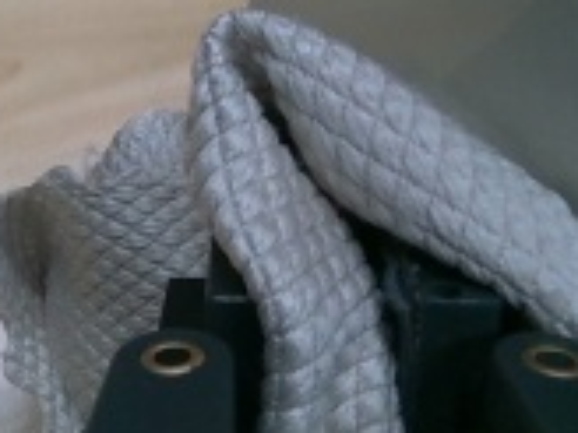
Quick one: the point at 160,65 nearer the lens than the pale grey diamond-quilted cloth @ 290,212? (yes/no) No
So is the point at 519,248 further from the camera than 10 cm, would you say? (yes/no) No
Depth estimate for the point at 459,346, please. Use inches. 3.2 in
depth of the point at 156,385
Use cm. 7.0 cm
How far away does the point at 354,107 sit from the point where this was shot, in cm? 8.7 cm
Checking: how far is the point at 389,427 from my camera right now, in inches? 3.2 in
